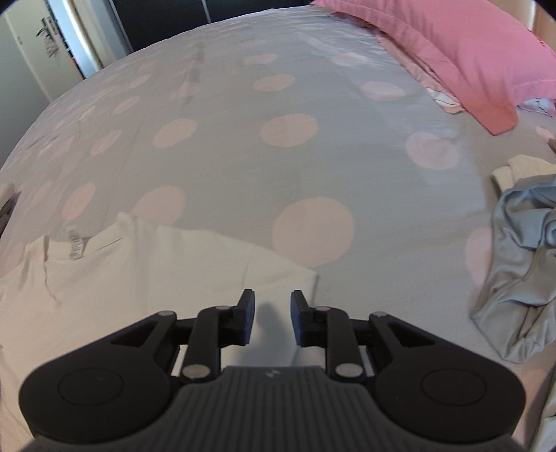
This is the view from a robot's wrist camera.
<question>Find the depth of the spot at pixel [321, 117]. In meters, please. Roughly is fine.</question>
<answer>0.31 m</answer>
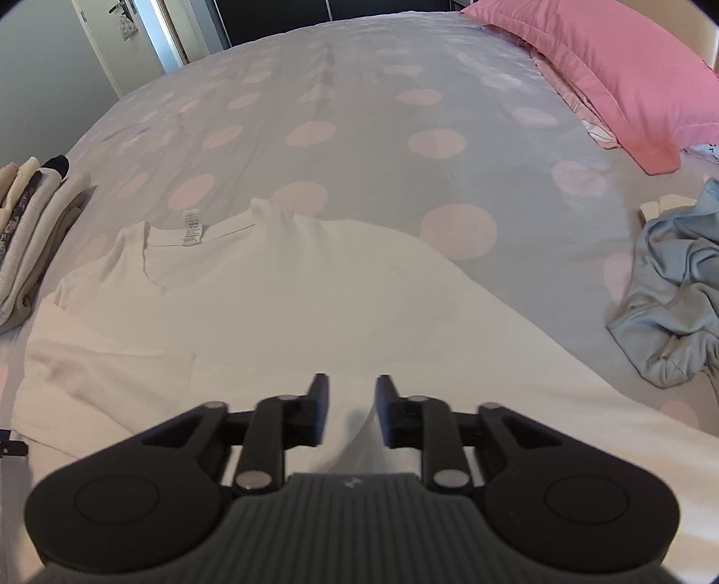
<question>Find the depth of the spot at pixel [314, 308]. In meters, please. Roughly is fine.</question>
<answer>0.26 m</answer>
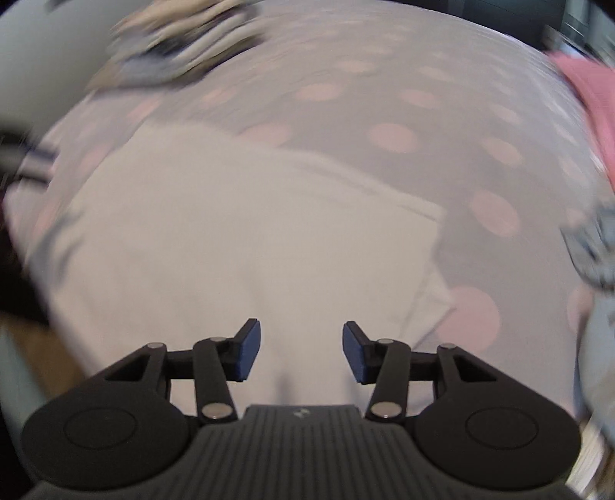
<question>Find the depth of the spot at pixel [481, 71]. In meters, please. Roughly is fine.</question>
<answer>0.54 m</answer>
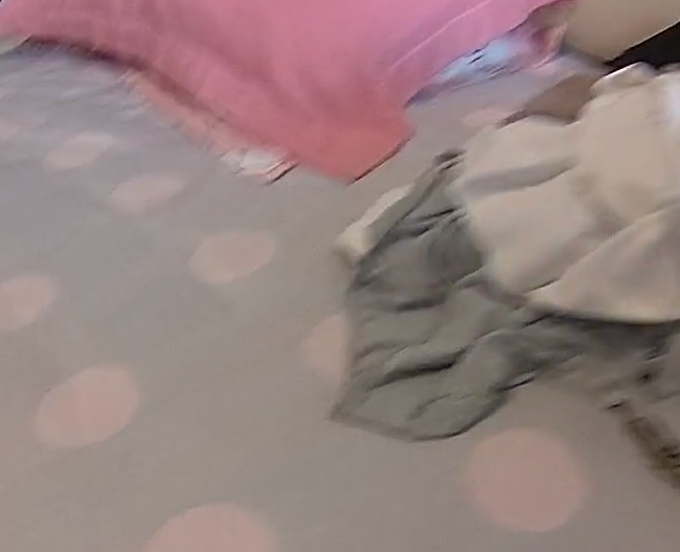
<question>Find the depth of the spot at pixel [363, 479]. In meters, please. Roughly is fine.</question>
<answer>0.41 m</answer>
